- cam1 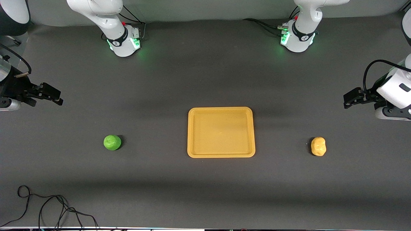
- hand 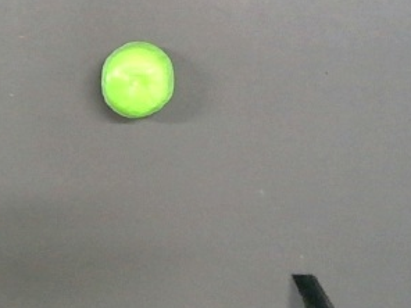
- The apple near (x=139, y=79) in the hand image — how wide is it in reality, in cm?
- Around 6.9 cm, I'd say.
